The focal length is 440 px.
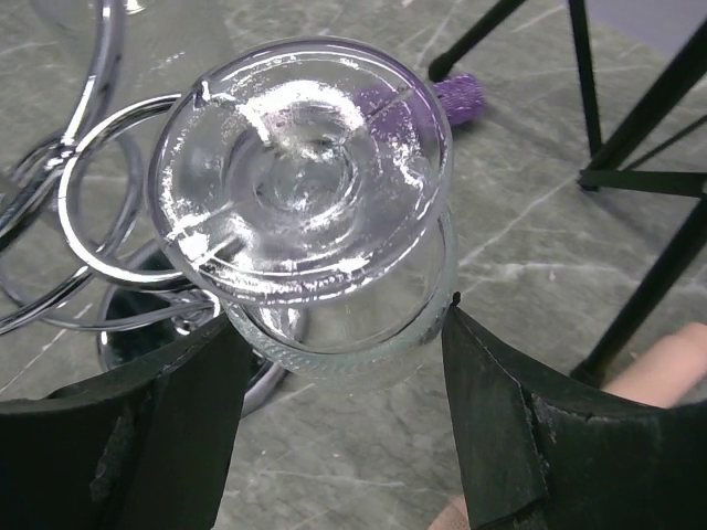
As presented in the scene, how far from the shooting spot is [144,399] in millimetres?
76

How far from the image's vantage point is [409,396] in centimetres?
29.7

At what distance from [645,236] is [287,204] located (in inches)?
13.12

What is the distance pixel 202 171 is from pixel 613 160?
30.2 centimetres

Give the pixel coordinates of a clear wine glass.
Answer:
[298, 165]

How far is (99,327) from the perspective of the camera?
1.005 ft

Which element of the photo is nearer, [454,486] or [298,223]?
[298,223]

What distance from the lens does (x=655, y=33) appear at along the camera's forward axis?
0.393 meters

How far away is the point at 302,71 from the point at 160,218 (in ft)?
0.163

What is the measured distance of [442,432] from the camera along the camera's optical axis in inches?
11.36

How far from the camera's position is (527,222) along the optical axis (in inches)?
13.47

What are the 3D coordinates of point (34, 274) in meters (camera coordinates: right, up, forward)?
(-0.255, -0.009, 0.336)

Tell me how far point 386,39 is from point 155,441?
1.381 feet

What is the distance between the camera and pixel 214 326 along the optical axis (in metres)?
0.122

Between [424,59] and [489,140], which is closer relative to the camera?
[489,140]

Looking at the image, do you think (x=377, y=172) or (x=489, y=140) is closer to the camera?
(x=377, y=172)

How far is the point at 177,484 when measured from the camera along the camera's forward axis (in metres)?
0.089

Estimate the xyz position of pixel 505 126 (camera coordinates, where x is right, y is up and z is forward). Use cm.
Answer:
(12.4, 11.8, 37.5)
